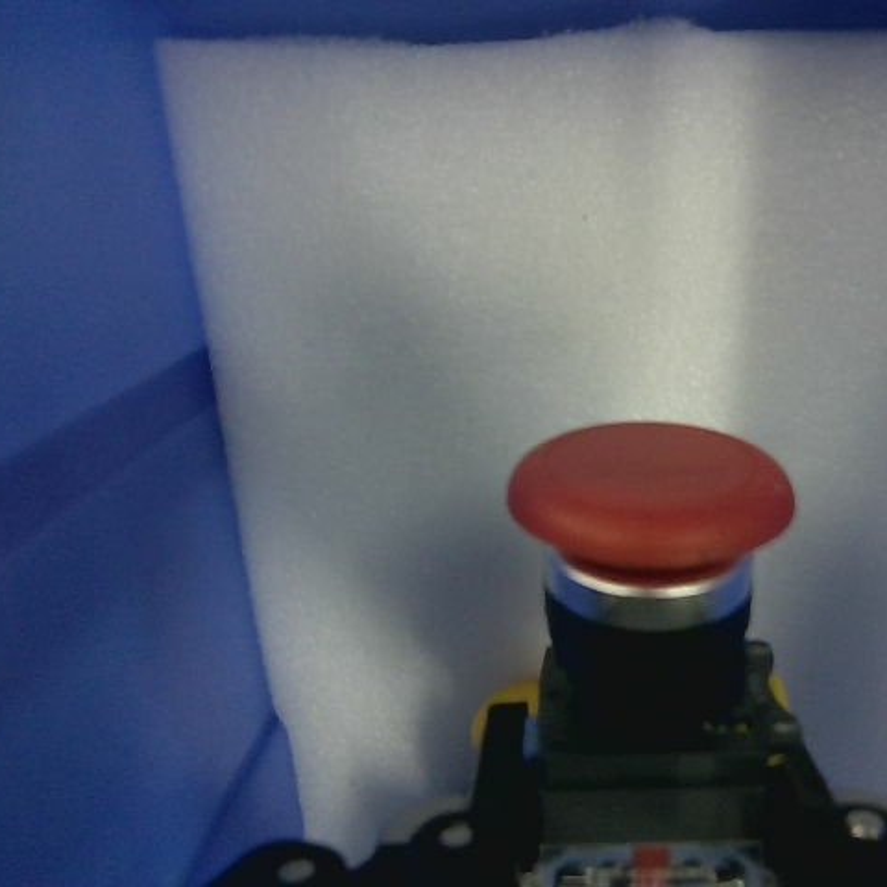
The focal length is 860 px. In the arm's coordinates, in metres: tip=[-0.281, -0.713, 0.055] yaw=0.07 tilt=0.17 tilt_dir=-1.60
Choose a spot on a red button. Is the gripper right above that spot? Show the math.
Red button: at (647, 503)
Where the gripper would land: (627, 672)
Gap right in the image ≈ 0.001 m
Gap up in the image ≈ 0.055 m
Image right, in the arm's axes = (cos(yaw), sin(yaw)) = (cos(0.07), sin(0.07)) = (0.998, 0.070)
Image up, in the arm's axes = (-sin(yaw), cos(yaw)) = (-0.070, 0.998)
Move = gap right × image right + gap up × image up = 0.001 × (0.998, 0.070) + 0.055 × (-0.070, 0.998) = (-0.003, 0.055) m
New position = tip + move = (-0.281, -0.713) + (-0.003, 0.055) = (-0.284, -0.658) m
Distance to move = √((-0.003)² + 0.055²) = 0.055 m
Lined up (within 0.02 m)? 0.055 ≥ 0.02, so no
